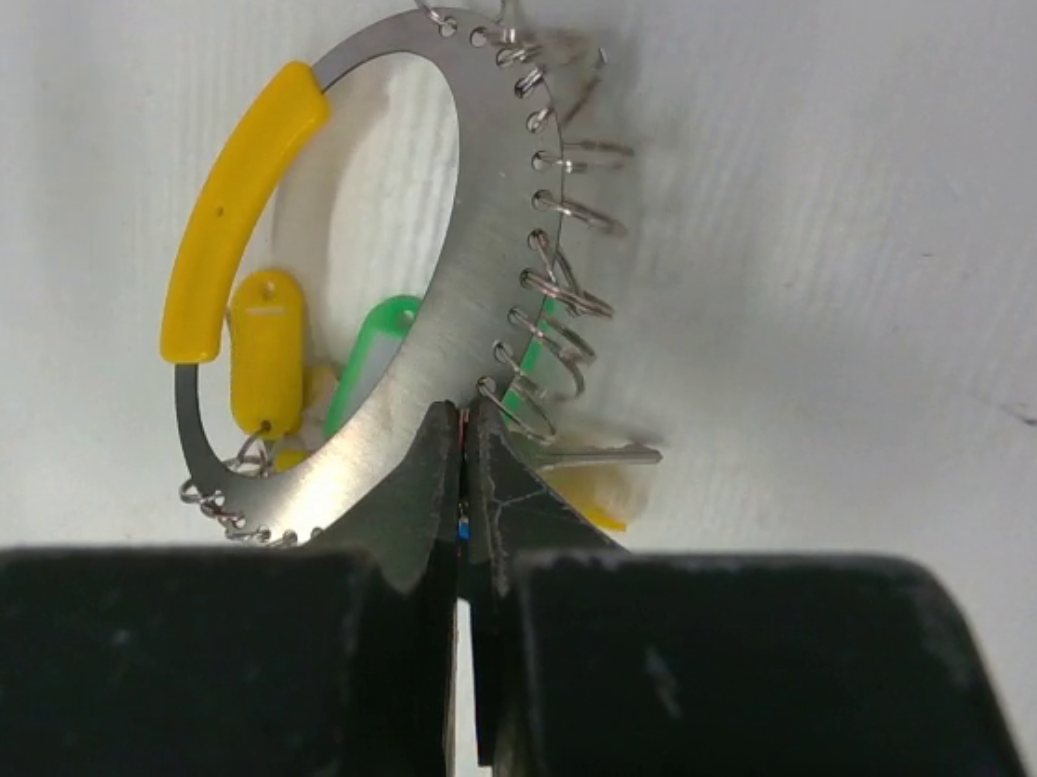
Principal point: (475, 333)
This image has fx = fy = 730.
Camera-frame coordinates of the yellow tag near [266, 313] (x right, y up, z forward), in millimeters? -55, 5, 192
